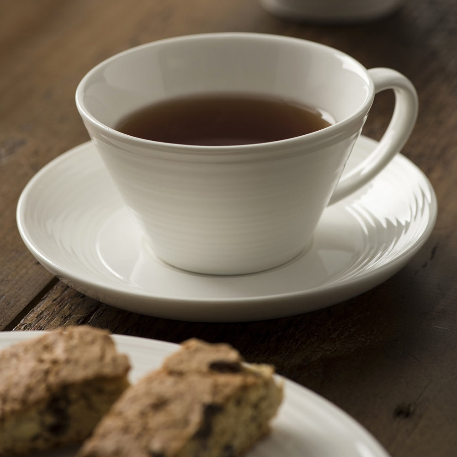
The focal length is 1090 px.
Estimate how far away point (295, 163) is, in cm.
35.2
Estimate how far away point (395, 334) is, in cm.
35.7
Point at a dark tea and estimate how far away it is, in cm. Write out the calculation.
Position in the image: (223, 121)
Edges: (117, 124), (327, 119)
Span in pixels = √((327 − 117)² + (124 − 119)²) = 210 px
Actual span ≈ 8.0 cm
Depth = focal length × actual span / span in pixels = 1090 × 8.0 / 210 = 41.5 cm
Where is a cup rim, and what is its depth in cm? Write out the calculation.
Position in the image: (225, 148)
Edges: (75, 98), (372, 98)
Span in pixels = 372 − 75 = 297 px
Actual span ≈ 9.7 cm
Depth = focal length × actual span / span in pixels = 1090 × 9.7 / 297 = 35.6 cm
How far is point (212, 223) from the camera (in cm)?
36.7
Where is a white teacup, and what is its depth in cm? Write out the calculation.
Position in the image: (245, 177)
Edges: (103, 158), (411, 126)
Span in pixels = √((411 − 103)² + (158 − 126)²) = 310 px
Actual span ≈ 10.7 cm
Depth = focal length × actual span / span in pixels = 1090 × 10.7 / 310 = 37.6 cm
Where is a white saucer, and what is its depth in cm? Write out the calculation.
Position in the image: (154, 287)
Edges: (23, 239), (420, 245)
Span in pixels = √((420 − 23)² + (245 − 239)²) = 397 px
Actual span ≈ 14.2 cm
Depth = focal length × actual span / span in pixels = 1090 × 14.2 / 397 = 39.0 cm
